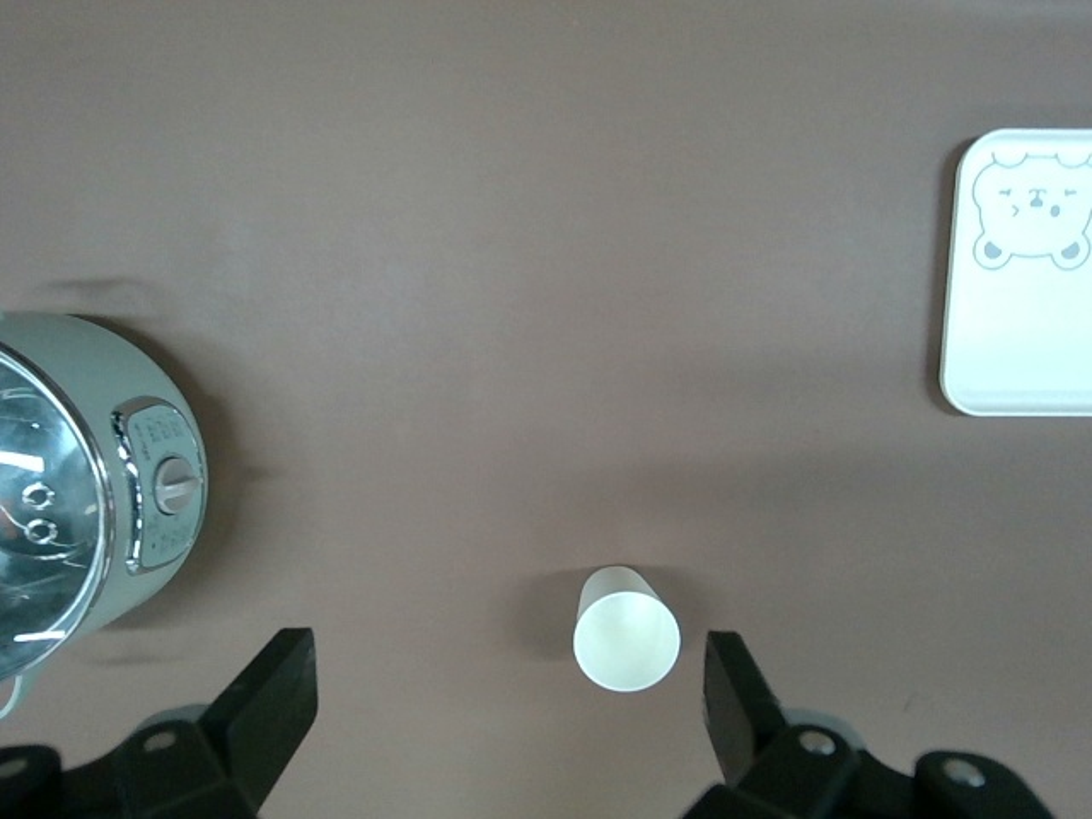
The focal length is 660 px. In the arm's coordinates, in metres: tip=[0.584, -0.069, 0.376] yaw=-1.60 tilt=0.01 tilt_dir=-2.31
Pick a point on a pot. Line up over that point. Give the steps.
Pot: at (103, 487)
Where the gripper would land: (537, 450)
Gap right in the picture ≈ -0.273 m
Gap up in the picture ≈ 0.001 m
Picture right, in the arm's axes = (cos(yaw), sin(yaw)) = (cos(-1.60), sin(-1.60)) = (-0.029, -1.000)
Picture up, in the arm's axes = (-sin(yaw), cos(yaw)) = (1.000, -0.029)
Move = gap right × picture right + gap up × picture up = -0.273 × (-0.029, -1.000) + 0.001 × (1.000, -0.029) = (0.009, 0.273) m
Target = tip + move = (0.584, -0.069) + (0.009, 0.273) = (0.593, 0.204) m
Distance to move = √(0.009² + 0.273²) = 0.273 m
Already lined up (within 0.02 m)? 0.273 ≥ 0.02, so no
